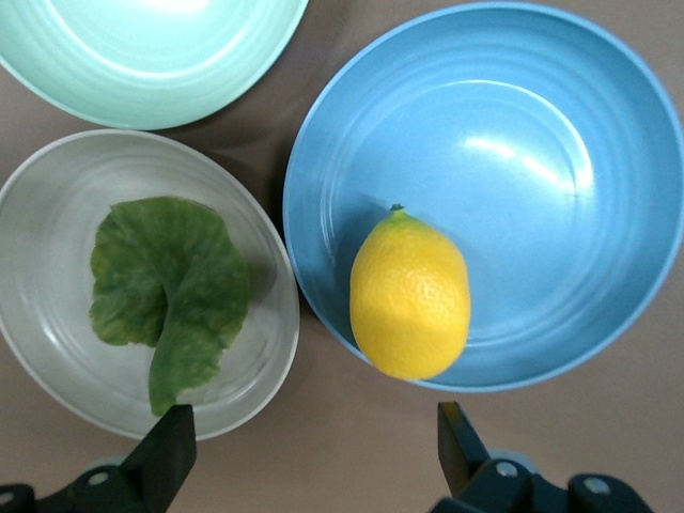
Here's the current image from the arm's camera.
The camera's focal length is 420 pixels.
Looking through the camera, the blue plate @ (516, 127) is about 21.3 centimeters away.
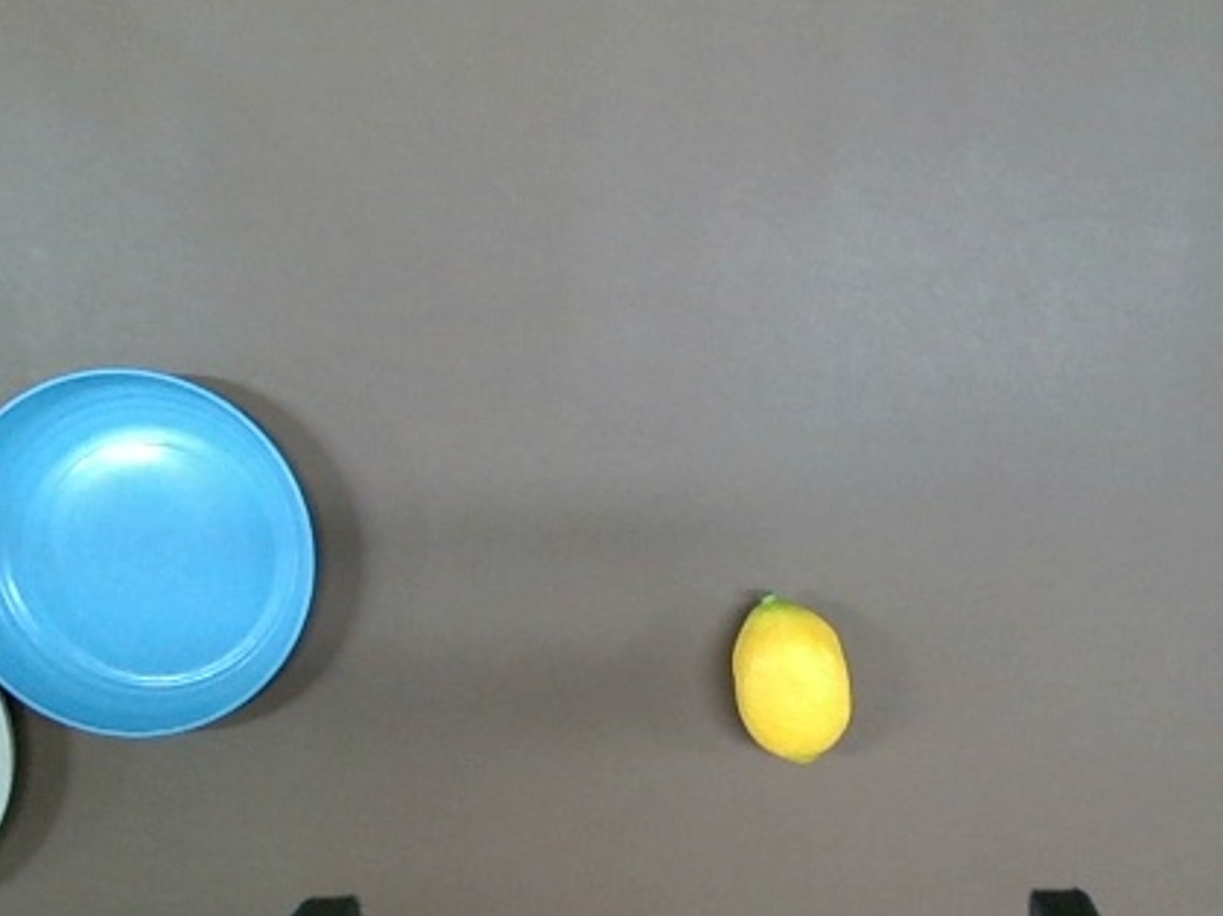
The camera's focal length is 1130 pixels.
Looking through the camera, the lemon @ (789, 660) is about 56.8 centimeters away.
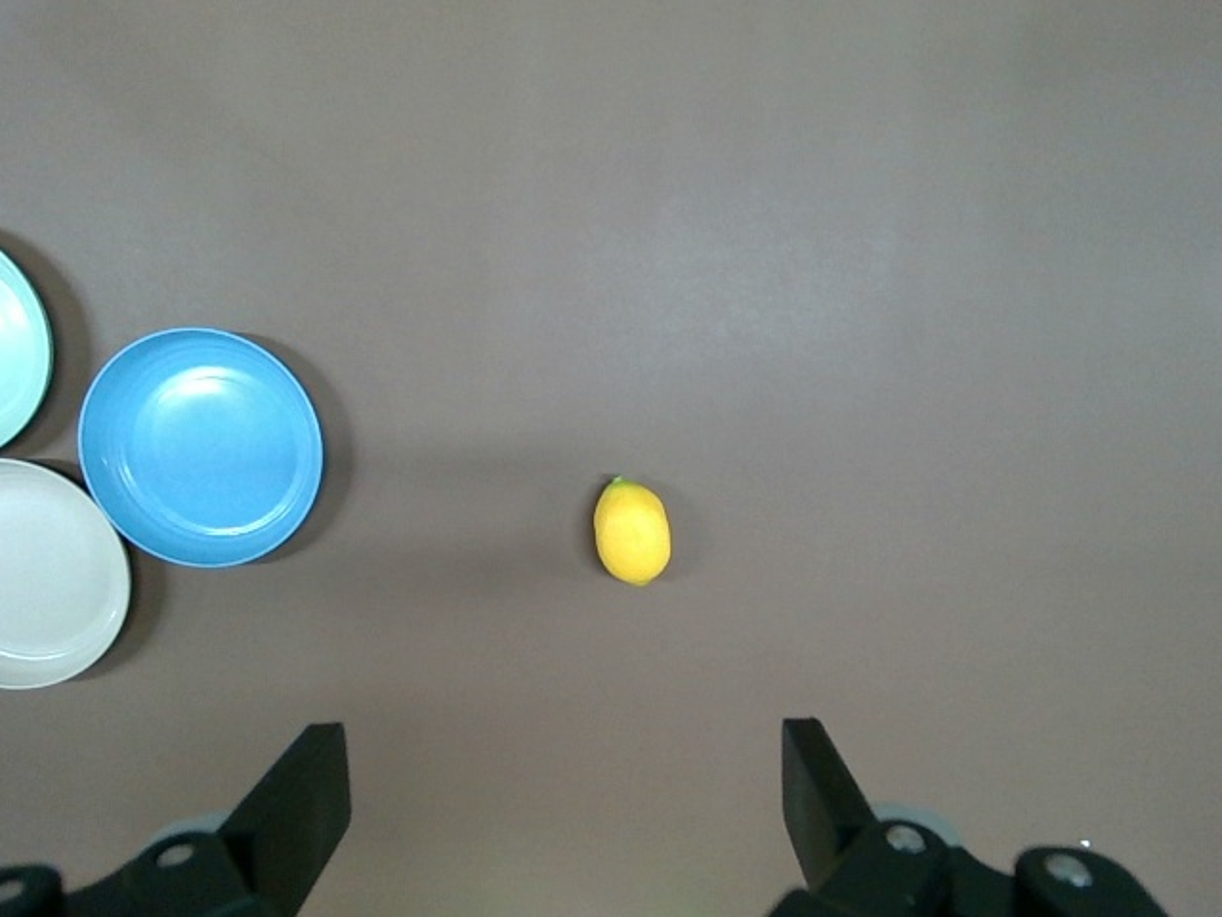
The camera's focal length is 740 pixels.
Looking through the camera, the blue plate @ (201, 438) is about 61.5 centimeters away.
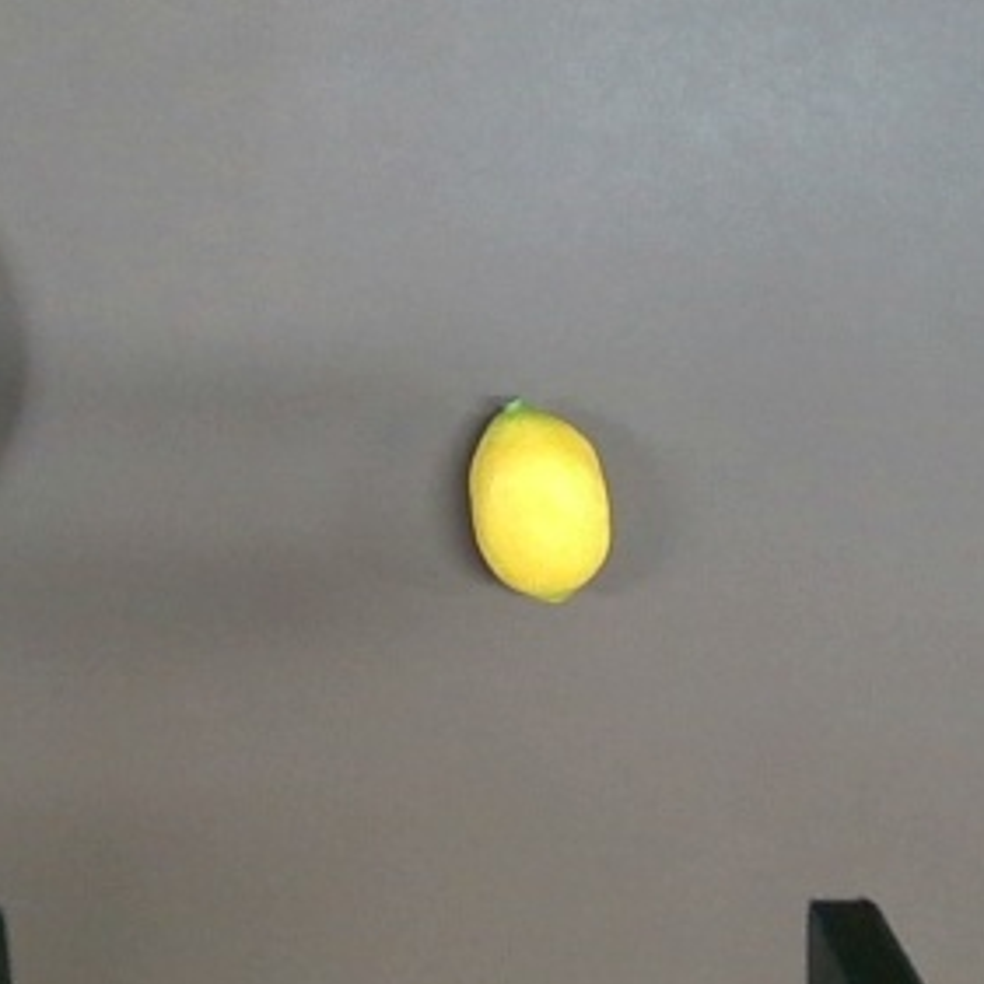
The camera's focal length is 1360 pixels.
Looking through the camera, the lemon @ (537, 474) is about 56.9 centimeters away.
